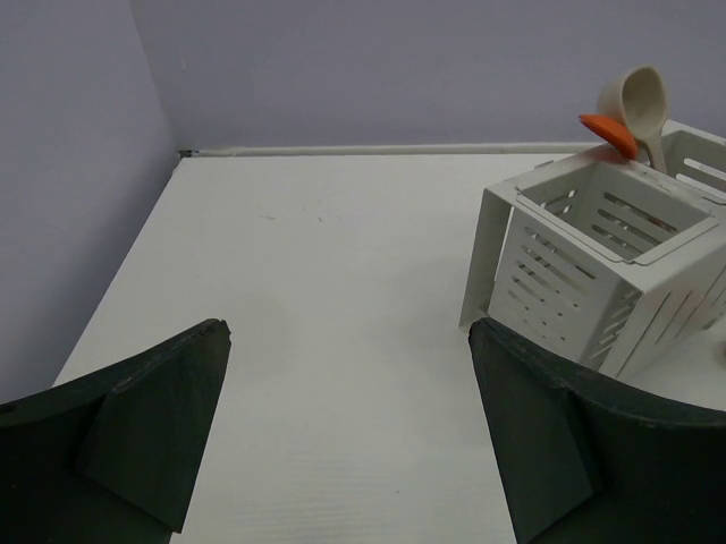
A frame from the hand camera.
| hand lateral shift for the caddy at pixel x=601, y=261 | 12.2 cm to the right |
| forward distance from the jaw tips along the gripper's pointing direction to the caddy at pixel x=601, y=261 | 6.1 cm |
